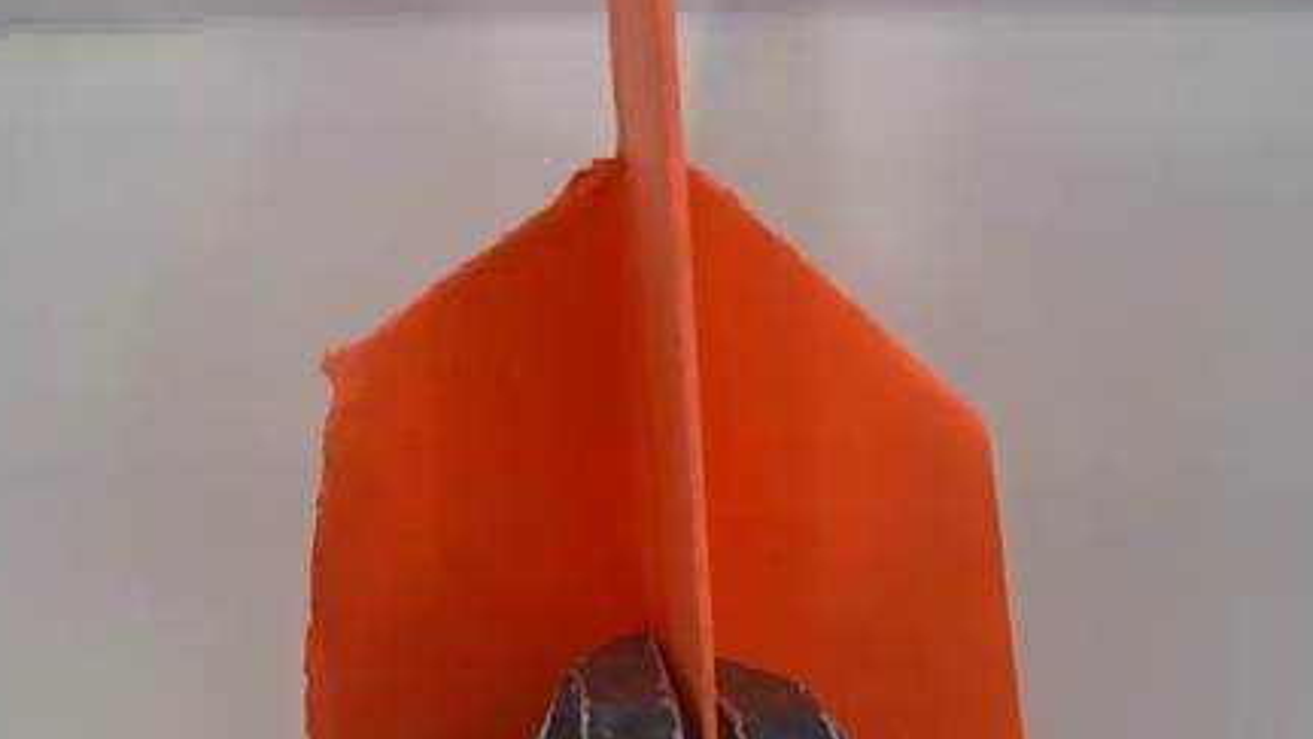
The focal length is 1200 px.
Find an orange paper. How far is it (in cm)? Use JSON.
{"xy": [515, 530], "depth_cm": 10.8}
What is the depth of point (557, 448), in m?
0.110
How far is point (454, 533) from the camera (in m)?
0.108
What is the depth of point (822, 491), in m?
0.112
